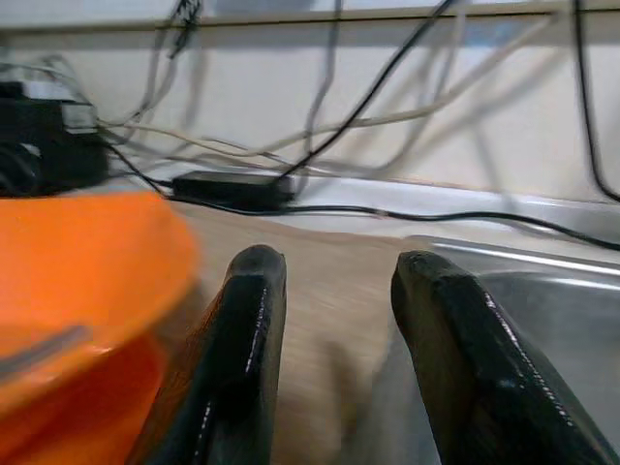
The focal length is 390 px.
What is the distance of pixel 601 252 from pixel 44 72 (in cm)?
71.4

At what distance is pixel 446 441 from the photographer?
0.070m

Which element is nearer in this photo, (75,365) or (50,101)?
(75,365)

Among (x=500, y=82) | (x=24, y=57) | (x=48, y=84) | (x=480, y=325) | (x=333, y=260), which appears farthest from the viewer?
(x=24, y=57)

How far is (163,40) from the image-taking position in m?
0.483

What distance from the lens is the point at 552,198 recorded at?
38.7 centimetres

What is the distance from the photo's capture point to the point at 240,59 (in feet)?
1.480

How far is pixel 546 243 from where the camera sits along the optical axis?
1.196 feet

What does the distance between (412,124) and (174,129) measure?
0.307 m

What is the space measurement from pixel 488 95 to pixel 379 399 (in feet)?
1.073

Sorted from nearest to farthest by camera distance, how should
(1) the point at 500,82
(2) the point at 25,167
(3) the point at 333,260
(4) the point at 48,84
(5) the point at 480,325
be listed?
(5) the point at 480,325, (3) the point at 333,260, (1) the point at 500,82, (2) the point at 25,167, (4) the point at 48,84

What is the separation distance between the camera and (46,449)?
0.412 ft

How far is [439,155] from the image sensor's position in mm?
411

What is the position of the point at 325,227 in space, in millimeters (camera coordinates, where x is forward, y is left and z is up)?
(394, -15, 0)

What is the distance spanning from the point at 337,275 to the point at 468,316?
0.202 meters

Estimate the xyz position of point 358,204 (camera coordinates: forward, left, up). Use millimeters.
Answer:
(435, -54, 25)

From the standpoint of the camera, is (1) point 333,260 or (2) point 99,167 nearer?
(1) point 333,260

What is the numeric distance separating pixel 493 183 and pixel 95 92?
534 millimetres

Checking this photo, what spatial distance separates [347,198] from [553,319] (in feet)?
0.754

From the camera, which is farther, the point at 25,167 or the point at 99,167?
the point at 99,167

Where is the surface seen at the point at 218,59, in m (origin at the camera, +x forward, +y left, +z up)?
(0.462, 0.110, 0.201)

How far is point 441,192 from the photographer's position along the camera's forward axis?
0.417 m

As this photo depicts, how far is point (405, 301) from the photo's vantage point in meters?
0.095
